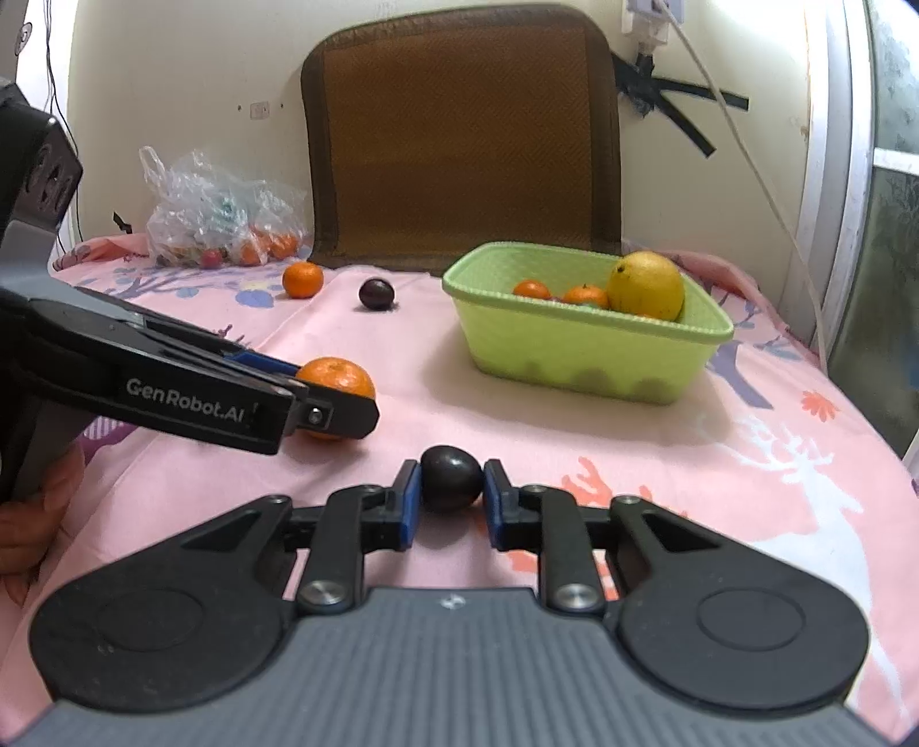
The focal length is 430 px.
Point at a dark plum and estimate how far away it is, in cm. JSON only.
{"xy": [451, 478], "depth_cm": 13.1}
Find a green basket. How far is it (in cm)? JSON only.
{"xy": [580, 357], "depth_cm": 21.4}
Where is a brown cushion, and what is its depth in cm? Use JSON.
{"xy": [460, 133], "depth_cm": 43.3}
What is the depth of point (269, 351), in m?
0.252
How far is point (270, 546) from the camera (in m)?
0.072
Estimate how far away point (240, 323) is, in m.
0.305
